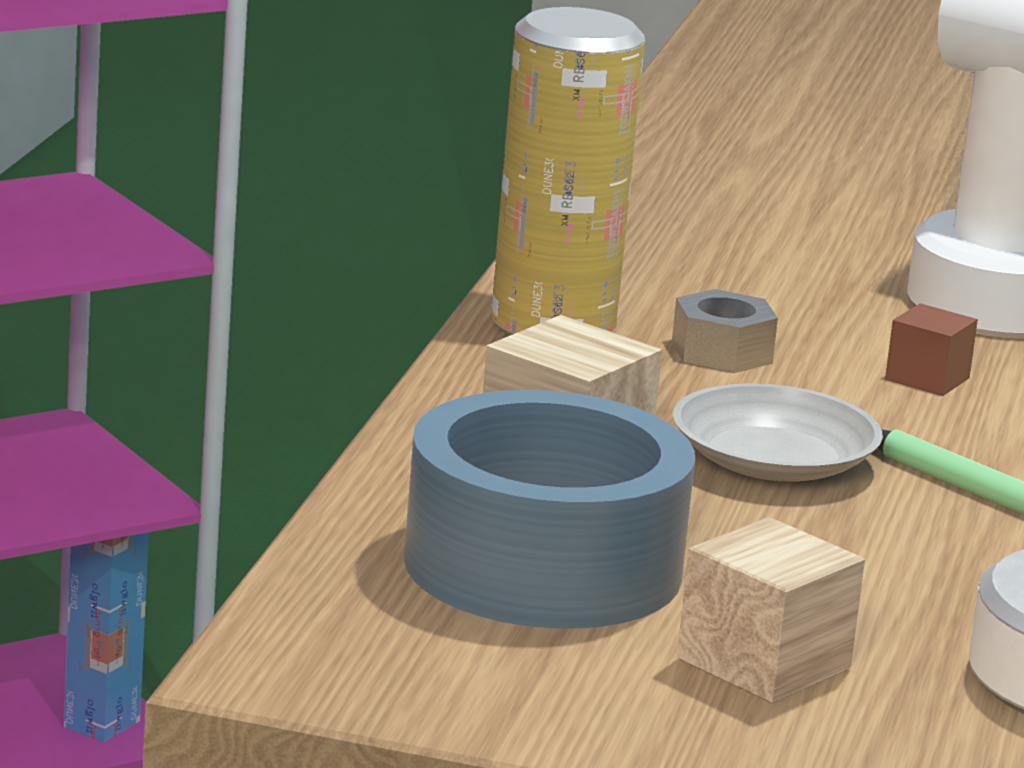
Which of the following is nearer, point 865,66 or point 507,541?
point 507,541

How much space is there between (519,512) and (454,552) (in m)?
0.032

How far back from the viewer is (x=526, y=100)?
142.8 cm

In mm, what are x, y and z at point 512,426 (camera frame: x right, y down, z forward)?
(0, 15, 1279)

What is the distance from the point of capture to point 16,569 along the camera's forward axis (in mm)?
3005

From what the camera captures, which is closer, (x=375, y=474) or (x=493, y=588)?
(x=493, y=588)

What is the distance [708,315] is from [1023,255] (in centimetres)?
15.3

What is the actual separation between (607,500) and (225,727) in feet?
0.515

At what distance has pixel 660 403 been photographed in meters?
1.415

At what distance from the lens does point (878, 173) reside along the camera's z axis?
67.56 inches

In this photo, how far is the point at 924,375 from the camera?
1.449 meters

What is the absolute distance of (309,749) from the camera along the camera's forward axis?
1135mm

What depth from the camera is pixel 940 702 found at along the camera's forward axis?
1186 millimetres

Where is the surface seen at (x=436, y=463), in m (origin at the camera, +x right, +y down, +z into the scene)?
(-0.026, 0.028, 1.219)

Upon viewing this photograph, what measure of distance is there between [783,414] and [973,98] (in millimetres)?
199

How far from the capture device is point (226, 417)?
3353 millimetres

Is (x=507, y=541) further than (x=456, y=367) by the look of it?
No
